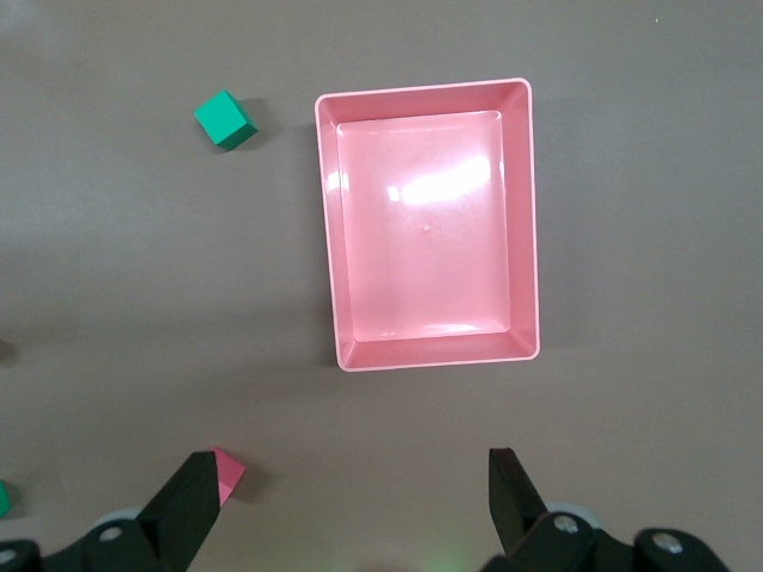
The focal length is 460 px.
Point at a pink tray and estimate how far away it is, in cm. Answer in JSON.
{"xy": [427, 166], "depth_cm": 60.9}
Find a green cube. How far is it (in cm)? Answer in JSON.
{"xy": [227, 122], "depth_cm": 56.3}
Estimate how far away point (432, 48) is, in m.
0.589
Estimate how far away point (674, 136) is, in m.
0.595
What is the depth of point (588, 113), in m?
0.594
